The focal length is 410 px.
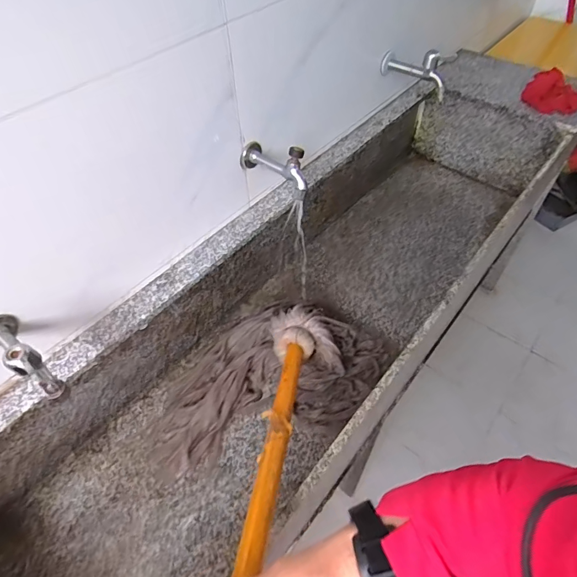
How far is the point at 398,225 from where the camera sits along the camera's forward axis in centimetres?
105.1

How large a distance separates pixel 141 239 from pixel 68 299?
135 mm

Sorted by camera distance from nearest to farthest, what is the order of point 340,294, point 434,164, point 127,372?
point 127,372, point 340,294, point 434,164

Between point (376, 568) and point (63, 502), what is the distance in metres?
0.582

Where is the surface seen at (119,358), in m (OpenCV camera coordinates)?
(-0.282, 0.117, 0.682)

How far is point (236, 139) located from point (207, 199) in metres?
0.110

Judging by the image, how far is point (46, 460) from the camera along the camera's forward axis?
2.194 feet

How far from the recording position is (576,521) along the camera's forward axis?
0.228m

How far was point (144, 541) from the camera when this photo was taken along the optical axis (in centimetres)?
62.6

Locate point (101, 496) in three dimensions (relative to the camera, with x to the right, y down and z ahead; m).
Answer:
(-0.307, 0.341, 0.667)

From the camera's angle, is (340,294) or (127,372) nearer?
(127,372)

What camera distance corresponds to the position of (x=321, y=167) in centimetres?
85.0

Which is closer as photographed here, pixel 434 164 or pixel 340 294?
pixel 340 294

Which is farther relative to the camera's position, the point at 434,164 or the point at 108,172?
the point at 434,164

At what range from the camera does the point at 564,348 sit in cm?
150.7

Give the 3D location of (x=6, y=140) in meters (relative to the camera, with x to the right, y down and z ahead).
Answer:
(-0.303, -0.159, 0.438)

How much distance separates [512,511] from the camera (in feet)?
0.924

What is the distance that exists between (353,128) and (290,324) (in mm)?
510

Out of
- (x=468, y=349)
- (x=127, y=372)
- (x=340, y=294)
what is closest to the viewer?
(x=127, y=372)

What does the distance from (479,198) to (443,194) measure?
92 millimetres

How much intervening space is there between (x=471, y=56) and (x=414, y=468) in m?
1.215

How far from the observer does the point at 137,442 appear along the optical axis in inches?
28.36

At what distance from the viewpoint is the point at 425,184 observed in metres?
1.138
